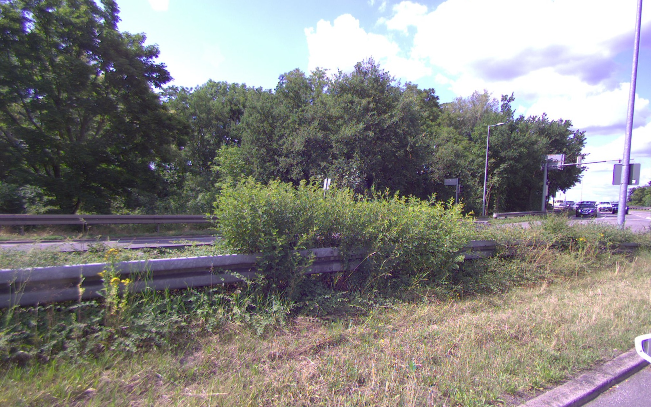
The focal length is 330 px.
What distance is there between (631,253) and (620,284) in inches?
164

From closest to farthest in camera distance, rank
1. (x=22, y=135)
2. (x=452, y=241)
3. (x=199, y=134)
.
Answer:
1. (x=452, y=241)
2. (x=22, y=135)
3. (x=199, y=134)

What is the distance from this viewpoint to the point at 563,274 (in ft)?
17.5

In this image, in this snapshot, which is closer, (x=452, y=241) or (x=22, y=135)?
(x=452, y=241)

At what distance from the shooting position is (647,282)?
5985mm

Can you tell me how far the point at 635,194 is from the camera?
79360 millimetres

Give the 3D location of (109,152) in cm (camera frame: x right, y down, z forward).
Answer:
(-951, -222, 1451)

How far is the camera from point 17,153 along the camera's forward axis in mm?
12623

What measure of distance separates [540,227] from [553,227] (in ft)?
1.21

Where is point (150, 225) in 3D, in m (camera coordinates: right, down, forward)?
(-7.25, 0.75, 13.63)

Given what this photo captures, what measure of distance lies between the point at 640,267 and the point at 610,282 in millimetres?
2390

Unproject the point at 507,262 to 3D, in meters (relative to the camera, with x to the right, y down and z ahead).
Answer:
(2.90, 0.88, 5.41)

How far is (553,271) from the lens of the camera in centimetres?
577

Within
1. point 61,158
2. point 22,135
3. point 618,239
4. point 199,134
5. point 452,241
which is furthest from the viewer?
point 199,134

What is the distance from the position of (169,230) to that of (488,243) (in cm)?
1145

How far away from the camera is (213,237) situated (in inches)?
151

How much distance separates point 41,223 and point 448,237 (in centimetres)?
1547

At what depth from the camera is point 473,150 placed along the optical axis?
38262mm

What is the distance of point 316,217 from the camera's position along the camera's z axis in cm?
398

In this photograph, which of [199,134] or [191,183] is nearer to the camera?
[191,183]

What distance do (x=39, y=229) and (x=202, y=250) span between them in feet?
37.3

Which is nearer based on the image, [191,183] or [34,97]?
[34,97]

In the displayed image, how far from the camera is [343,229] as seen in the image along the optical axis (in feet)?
13.7
